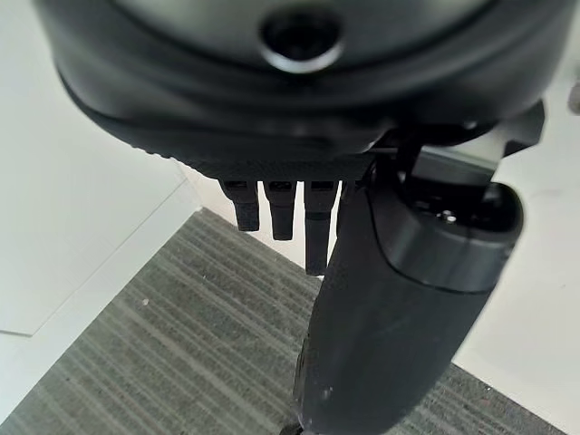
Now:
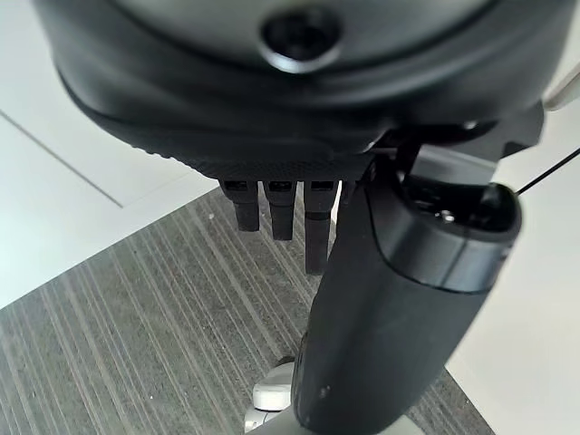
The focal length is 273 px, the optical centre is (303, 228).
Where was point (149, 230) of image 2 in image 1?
[82, 346]
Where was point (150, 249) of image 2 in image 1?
[90, 368]
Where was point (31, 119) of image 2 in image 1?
out of view
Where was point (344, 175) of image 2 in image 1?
on the gripper
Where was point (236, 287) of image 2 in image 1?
[205, 369]
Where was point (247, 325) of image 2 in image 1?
[232, 409]
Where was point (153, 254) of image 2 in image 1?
[95, 372]
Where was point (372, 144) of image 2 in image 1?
on the gripper
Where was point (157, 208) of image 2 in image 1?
[85, 317]
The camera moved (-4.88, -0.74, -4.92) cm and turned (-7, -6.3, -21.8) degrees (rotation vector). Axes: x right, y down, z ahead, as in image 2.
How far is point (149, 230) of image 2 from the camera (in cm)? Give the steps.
Match in image 1: (82, 346)
Lens distortion: small
Corrected for the turn = (82, 346) rotated by (7, 6.3, 21.8) degrees = (113, 227)
Shift in x = 113 - 149 = -36 px
Pixels from centre = 113 - 303 = -190 px
Depth = (focal length * move right - pixels from centre * move ahead) / shift = (273 * (-4.88) - (-190) * (-4.92)) / (-36) = (-1332.24 - 934.8) / (-36) = -2267.04 / (-36) = 63.0 cm
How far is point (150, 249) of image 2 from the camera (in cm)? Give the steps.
Match in image 1: (90, 368)
Lens distortion: small
Corrected for the turn = (90, 368) rotated by (7, 6.3, 21.8) degrees = (114, 248)
Shift in x = 114 - 150 = -36 px
Pixels from centre = 114 - 303 = -189 px
Depth = (focal length * move right - pixels from centre * move ahead) / shift = (273 * (-4.88) - (-189) * (-4.92)) / (-36) = (-1332.24 - 929.88) / (-36) = -2262.12 / (-36) = 62.8 cm
